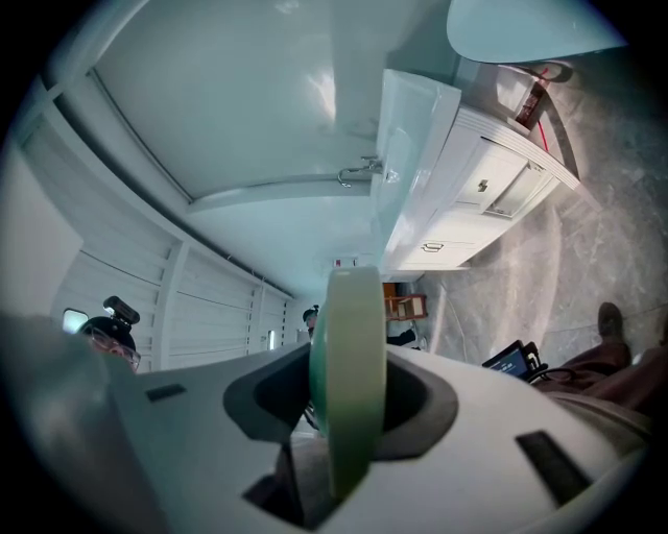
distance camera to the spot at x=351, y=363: 0.075 meters
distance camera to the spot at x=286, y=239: 1.742 meters
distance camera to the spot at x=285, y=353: 0.087 meters
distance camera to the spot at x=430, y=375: 0.061 meters
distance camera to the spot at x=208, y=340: 1.789 meters
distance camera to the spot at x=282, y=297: 4.348 meters
